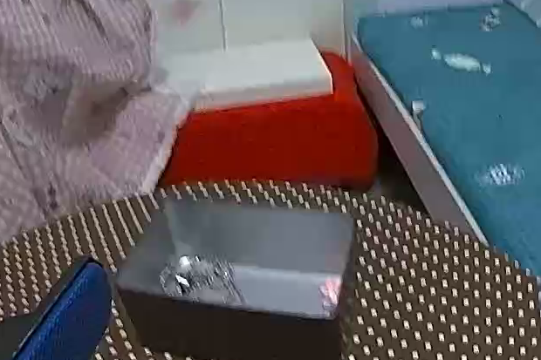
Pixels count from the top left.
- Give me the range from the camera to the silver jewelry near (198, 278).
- 311 mm
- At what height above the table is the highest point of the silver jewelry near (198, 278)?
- 68 mm
